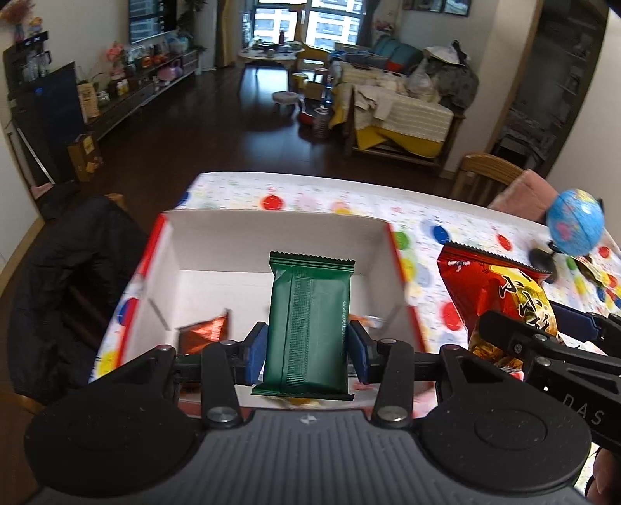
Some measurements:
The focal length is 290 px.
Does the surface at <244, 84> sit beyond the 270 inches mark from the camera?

No

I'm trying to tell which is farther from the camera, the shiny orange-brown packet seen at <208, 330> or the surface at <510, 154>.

The surface at <510, 154> lies farther out.

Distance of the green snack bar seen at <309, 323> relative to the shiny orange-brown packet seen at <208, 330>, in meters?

About 0.170 meters.

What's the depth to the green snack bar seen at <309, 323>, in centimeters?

The camera is 15.2 centimeters from the green snack bar seen at <309, 323>.

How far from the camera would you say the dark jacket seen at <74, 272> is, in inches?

Approximately 15.1 inches.

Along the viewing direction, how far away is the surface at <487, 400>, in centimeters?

That's 5.7 centimeters.

